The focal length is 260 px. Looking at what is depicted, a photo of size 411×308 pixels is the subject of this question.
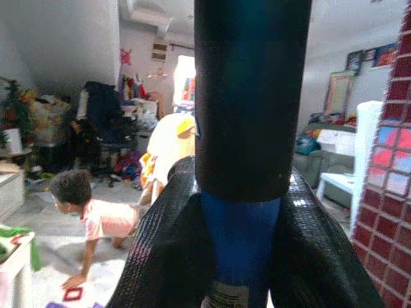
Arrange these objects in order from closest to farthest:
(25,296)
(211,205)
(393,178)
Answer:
(211,205)
(393,178)
(25,296)

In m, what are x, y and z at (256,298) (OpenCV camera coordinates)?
(0.014, 0.040, 0.069)

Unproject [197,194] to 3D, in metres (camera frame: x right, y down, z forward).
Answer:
(-0.002, 0.012, 0.066)

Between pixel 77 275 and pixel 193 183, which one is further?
pixel 77 275

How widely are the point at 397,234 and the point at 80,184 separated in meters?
1.18

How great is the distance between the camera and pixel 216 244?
0.06 m

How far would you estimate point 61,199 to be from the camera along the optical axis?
3.827ft

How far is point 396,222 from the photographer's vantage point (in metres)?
0.54

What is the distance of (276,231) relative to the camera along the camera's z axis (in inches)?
2.51

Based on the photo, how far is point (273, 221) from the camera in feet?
0.20

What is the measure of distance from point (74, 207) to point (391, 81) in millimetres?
1266

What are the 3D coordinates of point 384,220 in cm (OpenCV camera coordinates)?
(38.6, 15.6, 56.1)

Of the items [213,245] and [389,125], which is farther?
[389,125]

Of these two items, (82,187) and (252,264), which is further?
(82,187)

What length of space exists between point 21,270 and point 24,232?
12.6cm

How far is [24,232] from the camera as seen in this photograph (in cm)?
93.8

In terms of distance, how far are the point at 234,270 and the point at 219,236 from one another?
0.43 inches

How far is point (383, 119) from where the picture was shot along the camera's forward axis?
1.944 feet

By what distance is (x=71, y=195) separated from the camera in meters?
1.17

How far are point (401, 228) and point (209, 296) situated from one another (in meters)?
0.61

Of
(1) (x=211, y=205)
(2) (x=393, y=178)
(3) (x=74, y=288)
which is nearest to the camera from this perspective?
(1) (x=211, y=205)

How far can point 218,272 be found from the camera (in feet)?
0.21
